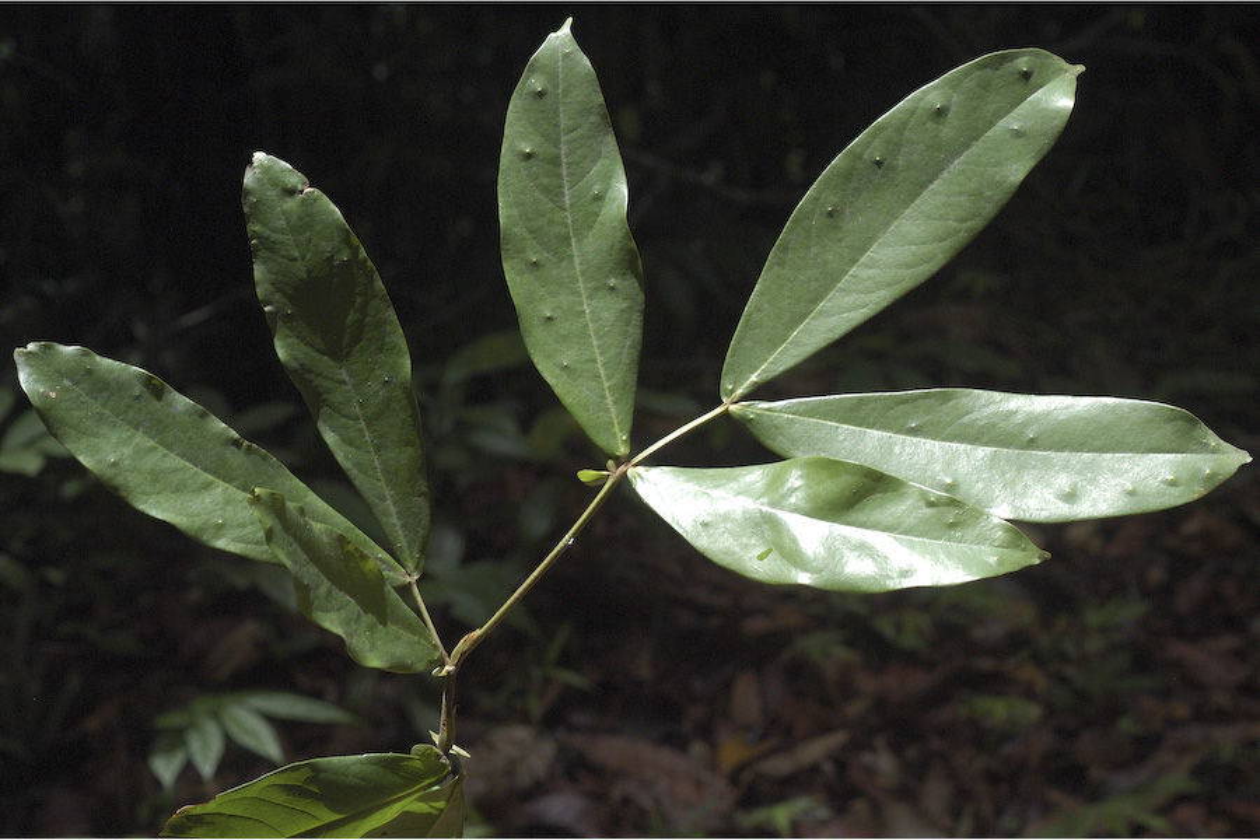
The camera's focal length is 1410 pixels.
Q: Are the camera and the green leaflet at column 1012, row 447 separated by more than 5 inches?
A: Yes
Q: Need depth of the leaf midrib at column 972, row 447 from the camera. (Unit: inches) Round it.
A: Relative to the camera, the leaf midrib at column 972, row 447 sits at a depth of 11 inches.
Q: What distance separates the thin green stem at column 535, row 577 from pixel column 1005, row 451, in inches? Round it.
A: Between the thin green stem at column 535, row 577 and pixel column 1005, row 451, the distance is 4 inches.
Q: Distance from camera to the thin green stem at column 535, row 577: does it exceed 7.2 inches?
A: Yes
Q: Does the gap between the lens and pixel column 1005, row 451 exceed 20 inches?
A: No
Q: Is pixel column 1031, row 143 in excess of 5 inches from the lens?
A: Yes
